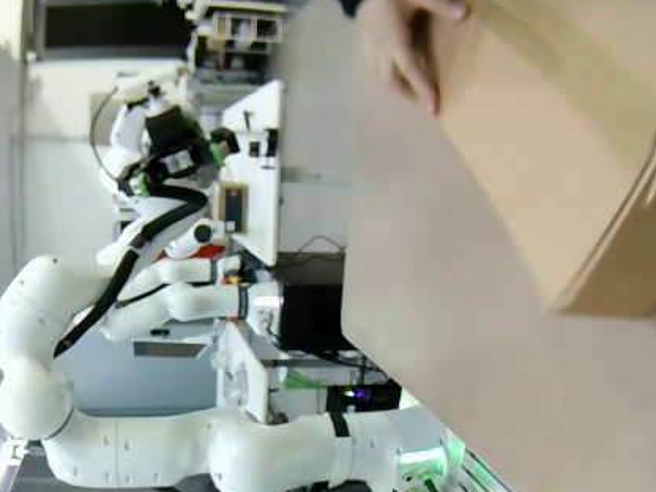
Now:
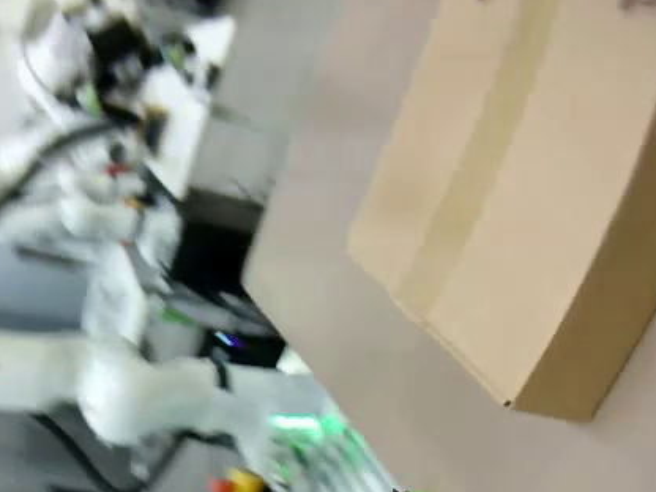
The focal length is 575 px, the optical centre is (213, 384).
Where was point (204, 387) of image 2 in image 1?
[325, 437]
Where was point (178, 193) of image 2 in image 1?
[270, 260]
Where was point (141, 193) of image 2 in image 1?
[236, 268]
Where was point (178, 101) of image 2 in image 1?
[252, 174]
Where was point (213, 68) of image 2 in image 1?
[272, 133]
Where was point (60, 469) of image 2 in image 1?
out of view
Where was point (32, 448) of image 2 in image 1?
out of view
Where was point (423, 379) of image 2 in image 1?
[516, 381]
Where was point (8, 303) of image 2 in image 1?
[138, 399]
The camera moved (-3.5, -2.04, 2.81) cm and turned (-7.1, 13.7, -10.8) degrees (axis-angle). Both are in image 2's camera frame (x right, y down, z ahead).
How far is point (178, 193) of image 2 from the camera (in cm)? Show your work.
Same point in image 1: (270, 260)
Lens distortion: too large to triangulate
Depth ≈ 170.5 cm
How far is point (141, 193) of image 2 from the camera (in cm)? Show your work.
Same point in image 1: (236, 268)
Lens distortion: too large to triangulate
Depth ≈ 217.0 cm
